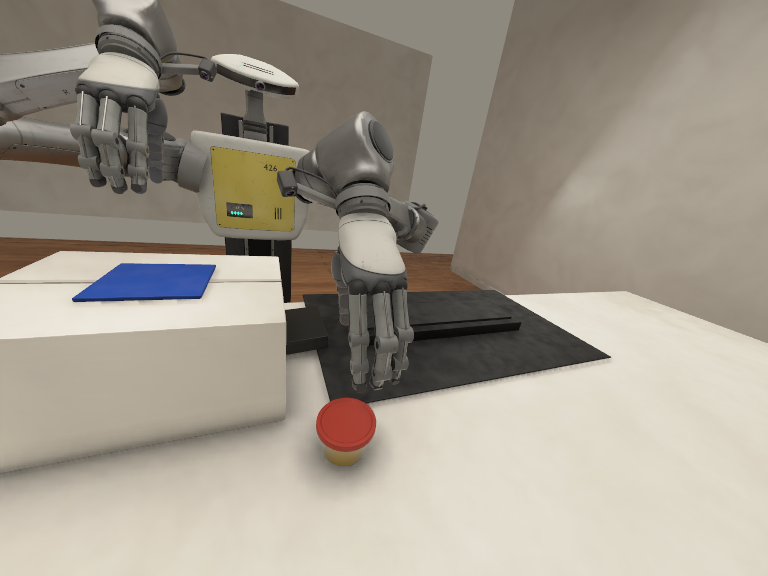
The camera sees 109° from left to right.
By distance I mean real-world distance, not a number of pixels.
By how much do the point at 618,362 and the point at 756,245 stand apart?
169.5 cm

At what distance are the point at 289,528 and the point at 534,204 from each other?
10.319 ft

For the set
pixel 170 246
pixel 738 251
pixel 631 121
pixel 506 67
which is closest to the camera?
pixel 738 251

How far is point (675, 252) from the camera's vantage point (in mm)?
1811

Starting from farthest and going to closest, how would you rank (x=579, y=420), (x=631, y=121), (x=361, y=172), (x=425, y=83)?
1. (x=425, y=83)
2. (x=631, y=121)
3. (x=579, y=420)
4. (x=361, y=172)

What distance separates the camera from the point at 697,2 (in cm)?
170.1

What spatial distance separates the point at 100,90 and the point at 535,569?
2.300ft

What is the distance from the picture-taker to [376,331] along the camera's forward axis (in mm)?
257

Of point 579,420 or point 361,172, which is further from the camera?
point 579,420

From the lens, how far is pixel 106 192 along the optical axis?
3.95 meters

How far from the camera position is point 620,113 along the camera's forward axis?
6.826 feet

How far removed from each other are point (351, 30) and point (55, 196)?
4845 mm

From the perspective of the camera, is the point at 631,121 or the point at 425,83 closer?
the point at 631,121

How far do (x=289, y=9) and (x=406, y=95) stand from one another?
6.736ft

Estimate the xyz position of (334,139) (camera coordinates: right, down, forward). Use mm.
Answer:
(-57, -172, 318)

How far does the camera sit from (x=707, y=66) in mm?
1667

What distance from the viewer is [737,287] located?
1.57 metres

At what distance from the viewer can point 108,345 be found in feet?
0.95

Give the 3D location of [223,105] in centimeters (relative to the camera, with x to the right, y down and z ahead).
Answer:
(-234.8, -267.0, 402.9)

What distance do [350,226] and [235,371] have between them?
240 millimetres

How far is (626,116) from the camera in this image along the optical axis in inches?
80.55

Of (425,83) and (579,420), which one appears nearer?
(579,420)

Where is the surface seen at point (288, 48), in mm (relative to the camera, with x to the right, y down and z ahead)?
(-1400, -3510, 4037)
